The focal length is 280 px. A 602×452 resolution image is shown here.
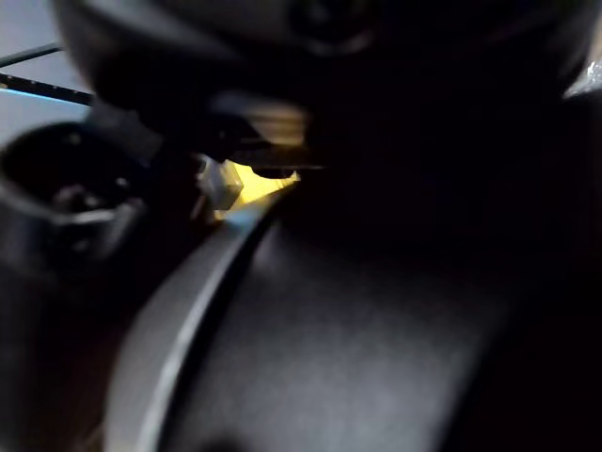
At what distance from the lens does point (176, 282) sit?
0.206 ft

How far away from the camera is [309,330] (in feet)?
0.156

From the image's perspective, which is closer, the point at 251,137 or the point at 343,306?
the point at 343,306

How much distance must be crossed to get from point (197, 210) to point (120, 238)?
0.051 ft

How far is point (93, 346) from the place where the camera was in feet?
0.193

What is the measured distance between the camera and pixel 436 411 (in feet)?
0.152

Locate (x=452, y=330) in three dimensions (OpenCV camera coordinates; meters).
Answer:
(0.026, 0.018, 0.051)

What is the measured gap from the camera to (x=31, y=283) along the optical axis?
4.7 cm

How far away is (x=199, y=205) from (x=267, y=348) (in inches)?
1.39

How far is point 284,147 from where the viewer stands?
0.070 m

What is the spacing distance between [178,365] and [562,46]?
0.305 ft

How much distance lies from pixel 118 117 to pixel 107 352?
0.163 feet

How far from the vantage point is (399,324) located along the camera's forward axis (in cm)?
3.9

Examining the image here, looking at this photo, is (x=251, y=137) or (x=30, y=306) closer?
(x=30, y=306)

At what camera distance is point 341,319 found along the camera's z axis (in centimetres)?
4.3

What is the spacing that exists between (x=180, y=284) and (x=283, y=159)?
0.039m

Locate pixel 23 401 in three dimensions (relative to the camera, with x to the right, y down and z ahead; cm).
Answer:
(-5.1, 3.1, 4.9)

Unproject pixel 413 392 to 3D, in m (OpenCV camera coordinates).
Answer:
(0.018, 0.028, 0.048)

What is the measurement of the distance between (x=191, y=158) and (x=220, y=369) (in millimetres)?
52

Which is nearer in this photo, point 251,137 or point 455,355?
point 455,355

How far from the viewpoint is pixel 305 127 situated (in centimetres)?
6.1
